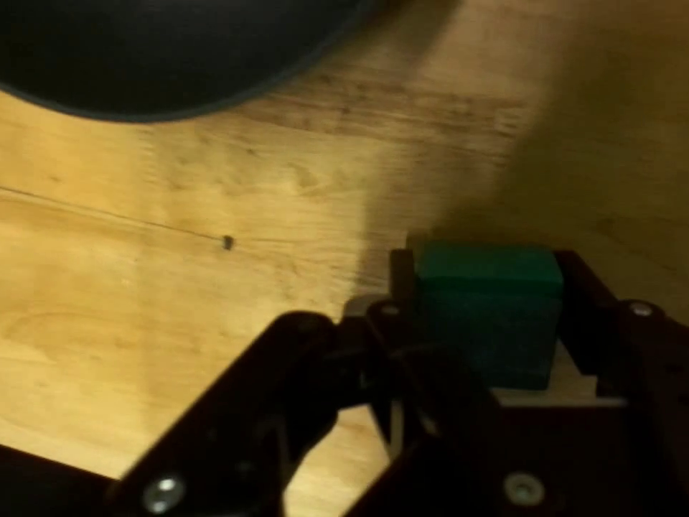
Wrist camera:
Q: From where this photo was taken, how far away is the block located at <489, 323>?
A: The camera is 0.149 meters from the block located at <489, 323>.
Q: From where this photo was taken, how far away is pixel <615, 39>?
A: The camera is 0.160 meters from pixel <615, 39>.
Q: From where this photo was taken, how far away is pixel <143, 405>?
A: The camera is 0.271 meters from pixel <143, 405>.
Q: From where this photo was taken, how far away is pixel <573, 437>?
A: The camera is 0.084 meters from pixel <573, 437>.
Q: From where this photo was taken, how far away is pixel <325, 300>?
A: The camera is 0.221 meters from pixel <325, 300>.
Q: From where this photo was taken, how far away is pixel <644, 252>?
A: The camera is 0.176 meters from pixel <644, 252>.
